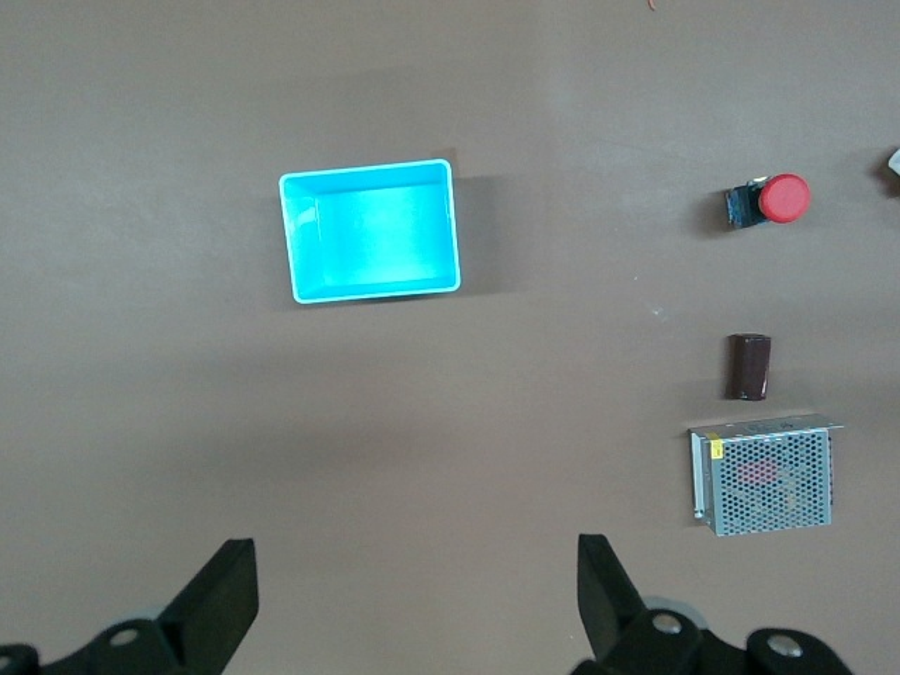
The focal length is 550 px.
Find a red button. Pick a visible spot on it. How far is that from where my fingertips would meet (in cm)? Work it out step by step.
Where the fingertips would meet: pixel (420, 549), depth ≈ 16.4 cm
Red button: pixel (785, 197), depth ≈ 43.7 cm
Ahead = object depth − fingertip depth = 43.7 − 16.4 = 27.3 cm
Right of the fingertips ≈ 27.8 cm
Down from the fingertips ≈ -18.0 cm
Distance = √(ahead² + right² + down²) = √(27.3² + 27.8² + (-18.0)²) = 42.9 cm
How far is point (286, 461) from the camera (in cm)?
56.9
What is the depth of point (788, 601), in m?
0.574
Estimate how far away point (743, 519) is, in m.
0.521
